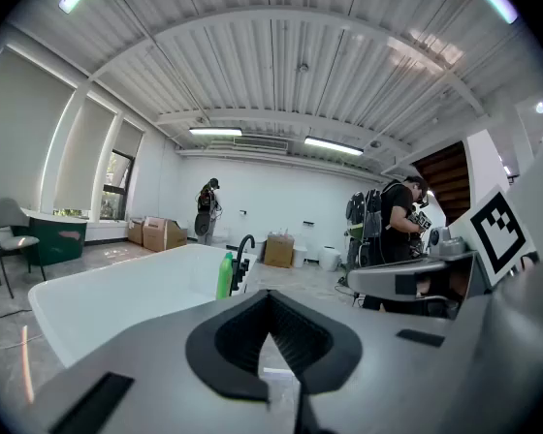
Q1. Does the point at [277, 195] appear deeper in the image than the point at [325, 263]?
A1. yep

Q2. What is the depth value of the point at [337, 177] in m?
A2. 3.67 metres

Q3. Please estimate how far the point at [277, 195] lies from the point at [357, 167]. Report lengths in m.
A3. 2.32 metres

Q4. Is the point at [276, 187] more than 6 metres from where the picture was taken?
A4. nope

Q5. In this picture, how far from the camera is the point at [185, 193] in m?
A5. 3.75 metres

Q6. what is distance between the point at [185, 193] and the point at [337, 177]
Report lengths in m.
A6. 4.21 metres

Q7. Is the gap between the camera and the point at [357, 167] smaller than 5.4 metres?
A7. yep

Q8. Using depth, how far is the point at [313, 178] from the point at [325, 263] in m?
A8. 2.14 metres

